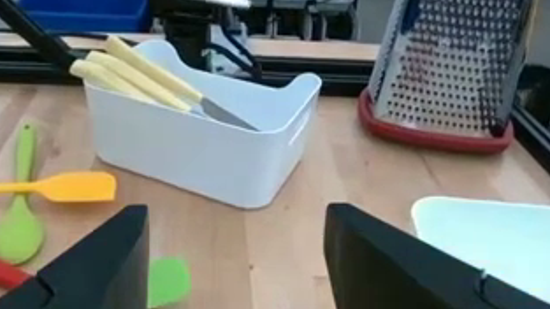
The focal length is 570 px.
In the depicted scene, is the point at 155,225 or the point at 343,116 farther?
the point at 343,116

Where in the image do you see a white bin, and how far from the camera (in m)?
(204, 136), 0.468 m

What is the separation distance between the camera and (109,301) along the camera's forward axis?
0.07 m

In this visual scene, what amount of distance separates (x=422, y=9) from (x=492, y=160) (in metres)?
0.17

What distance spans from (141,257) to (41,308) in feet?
0.09

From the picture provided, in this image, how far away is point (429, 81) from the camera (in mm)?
598

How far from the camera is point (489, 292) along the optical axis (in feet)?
0.24

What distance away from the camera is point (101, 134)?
0.51m

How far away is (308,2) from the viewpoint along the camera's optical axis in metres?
2.30

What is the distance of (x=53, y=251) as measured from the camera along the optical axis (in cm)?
42.1

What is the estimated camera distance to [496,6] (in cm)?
55.7

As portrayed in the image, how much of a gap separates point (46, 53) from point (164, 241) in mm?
326

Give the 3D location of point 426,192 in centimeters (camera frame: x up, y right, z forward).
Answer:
(-3.4, 13.4, 55.1)

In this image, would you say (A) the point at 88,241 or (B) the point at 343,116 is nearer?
(A) the point at 88,241

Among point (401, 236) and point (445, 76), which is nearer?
point (401, 236)

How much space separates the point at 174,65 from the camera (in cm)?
59.6

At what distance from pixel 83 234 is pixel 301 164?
0.738 feet

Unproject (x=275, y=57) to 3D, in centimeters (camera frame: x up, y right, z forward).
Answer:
(12.7, -0.3, 74.9)
